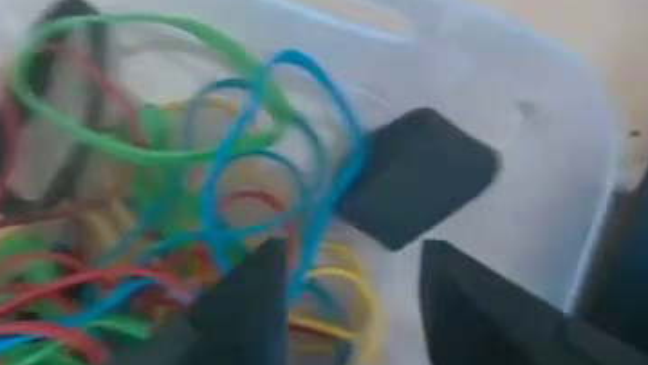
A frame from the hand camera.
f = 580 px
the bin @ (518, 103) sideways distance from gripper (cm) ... right 6.0
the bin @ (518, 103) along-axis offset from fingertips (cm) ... 8.8
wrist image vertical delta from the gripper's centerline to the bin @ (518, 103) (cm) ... up 0.9
